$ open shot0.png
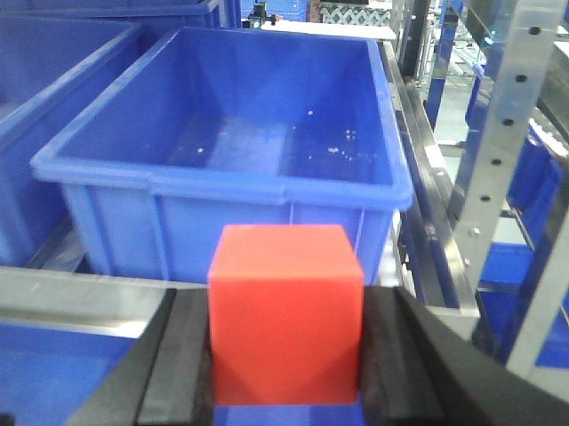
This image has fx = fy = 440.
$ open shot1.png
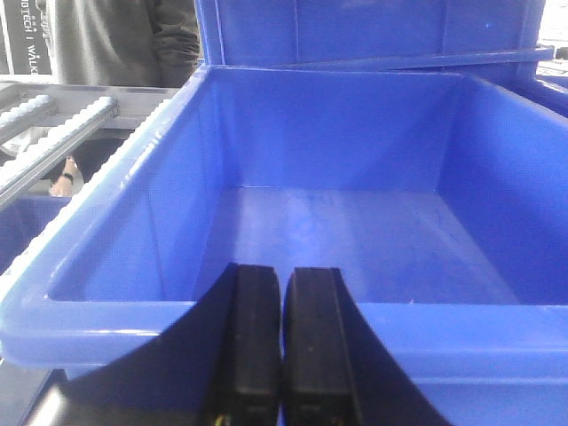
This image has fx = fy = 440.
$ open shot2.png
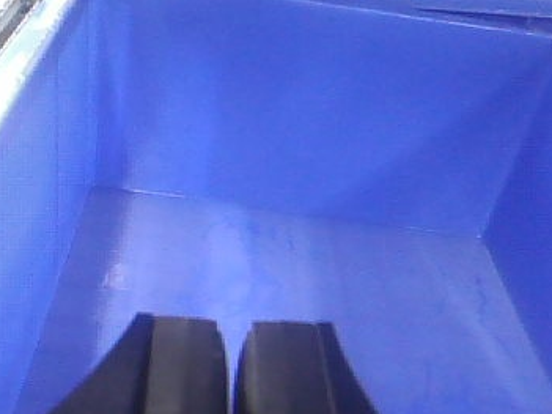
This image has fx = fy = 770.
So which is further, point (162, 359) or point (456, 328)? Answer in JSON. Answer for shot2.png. {"value": "point (456, 328)"}
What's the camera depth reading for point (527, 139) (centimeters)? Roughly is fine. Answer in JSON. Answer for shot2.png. {"value_cm": 57}
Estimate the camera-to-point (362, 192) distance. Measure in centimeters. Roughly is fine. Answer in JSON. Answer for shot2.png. {"value_cm": 59}
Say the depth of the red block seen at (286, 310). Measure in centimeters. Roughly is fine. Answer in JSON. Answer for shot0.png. {"value_cm": 10}
